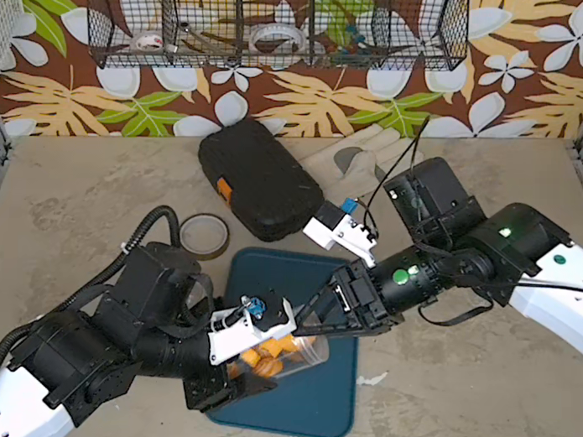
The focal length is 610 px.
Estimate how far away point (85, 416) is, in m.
0.503
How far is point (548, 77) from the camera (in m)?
1.159
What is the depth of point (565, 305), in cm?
49.1
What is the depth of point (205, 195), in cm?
114.9
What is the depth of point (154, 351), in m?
0.575
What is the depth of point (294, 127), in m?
1.254
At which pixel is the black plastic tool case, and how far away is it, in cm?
(252, 171), 110.3 cm
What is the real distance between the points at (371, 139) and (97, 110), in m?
0.548
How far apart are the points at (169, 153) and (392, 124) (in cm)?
45.3
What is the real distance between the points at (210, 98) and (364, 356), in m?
0.570
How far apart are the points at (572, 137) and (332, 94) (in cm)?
51.5
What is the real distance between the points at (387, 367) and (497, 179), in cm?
46.7
